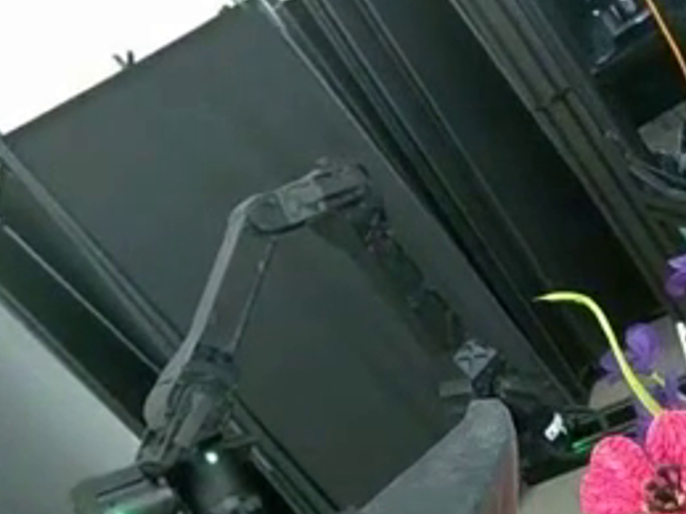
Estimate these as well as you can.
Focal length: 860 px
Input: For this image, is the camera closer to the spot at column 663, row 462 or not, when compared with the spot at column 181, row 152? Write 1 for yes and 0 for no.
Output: 1
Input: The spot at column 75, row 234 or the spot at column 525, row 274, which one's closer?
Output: The spot at column 75, row 234
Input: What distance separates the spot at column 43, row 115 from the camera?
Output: 8.3 ft
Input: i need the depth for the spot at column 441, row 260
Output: 9.7 ft
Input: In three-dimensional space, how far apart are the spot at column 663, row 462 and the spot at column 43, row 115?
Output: 8.4 ft
